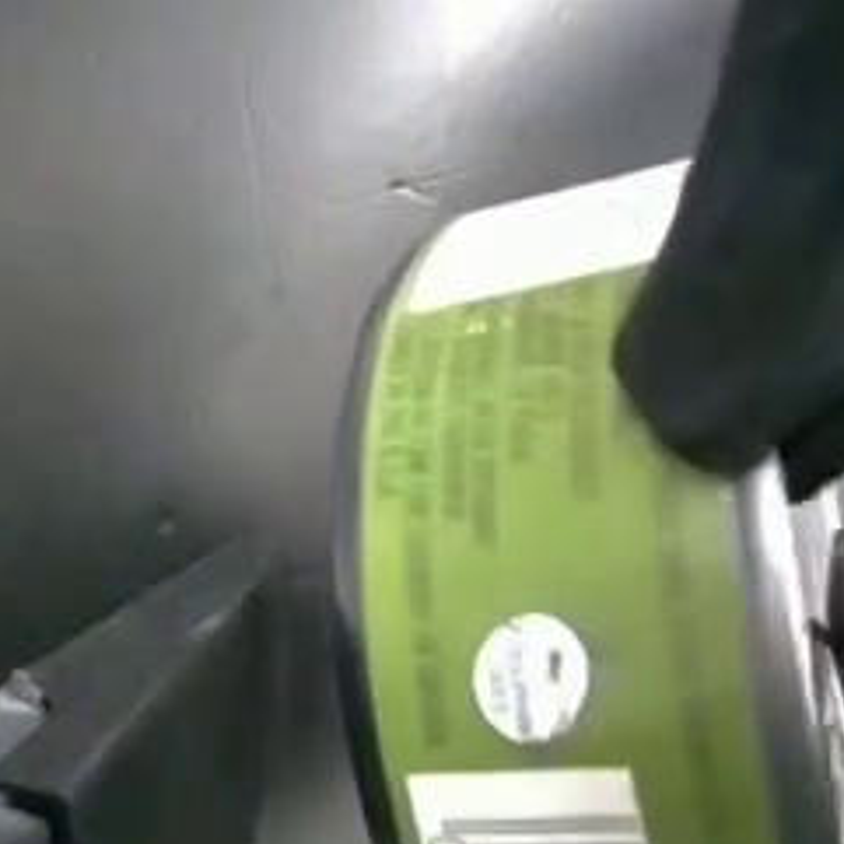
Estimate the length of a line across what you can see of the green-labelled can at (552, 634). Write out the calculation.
Physical size ≈ 3.2 cm
Edges: (343, 669), (799, 593)
Apparent size = sqrt((799 - 343)^2 + (669 - 593)^2) = 462 px
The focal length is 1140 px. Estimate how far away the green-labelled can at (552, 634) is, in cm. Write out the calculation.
Distance = focal length * physical size / apparent size = 1140 * 3.2 / 462 = 7.9 cm
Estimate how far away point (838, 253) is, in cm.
6.1
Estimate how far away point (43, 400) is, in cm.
15.8
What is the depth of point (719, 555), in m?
0.07
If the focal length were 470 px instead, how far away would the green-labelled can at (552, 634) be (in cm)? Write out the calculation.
Distance = focal length * physical size / apparent size = 470 * 3.2 / 462 = 3.3 cm
